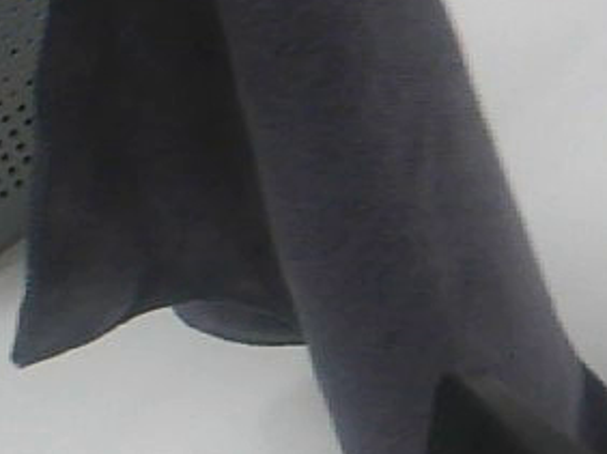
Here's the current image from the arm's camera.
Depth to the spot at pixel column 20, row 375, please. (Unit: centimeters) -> 54.2cm or so.
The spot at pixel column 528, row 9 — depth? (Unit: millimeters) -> 666mm or so.
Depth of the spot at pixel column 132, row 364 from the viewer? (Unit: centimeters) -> Around 53.0cm.
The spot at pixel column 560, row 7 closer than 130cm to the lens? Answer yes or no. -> yes
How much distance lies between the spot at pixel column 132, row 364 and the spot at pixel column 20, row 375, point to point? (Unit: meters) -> It's about 0.061m.
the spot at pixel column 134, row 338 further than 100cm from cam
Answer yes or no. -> no
